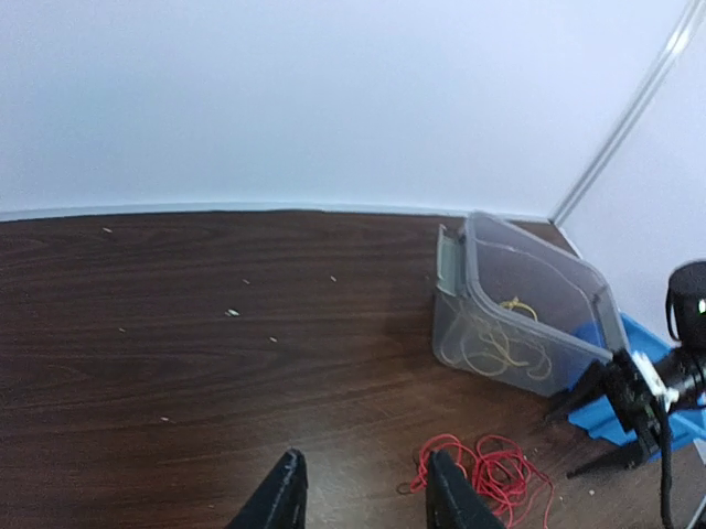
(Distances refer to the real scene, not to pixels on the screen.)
distance pixel [382, 375] to pixel [49, 251]: 17.4 inches.
pixel [49, 251] depth from viewpoint: 13.9 inches.
estimated 3D distance, pixel [440, 417] to pixel [88, 186]: 21.4 inches.
depth of pixel [382, 375]: 15.9 inches.
d(pixel [203, 284], pixel [577, 212]): 33.2 inches.
distance camera to pixel [440, 417]: 15.3 inches.
pixel [203, 284] camera depth: 16.0 inches.
shallower of pixel [577, 212] and pixel [88, 186]: Pixel [88, 186].
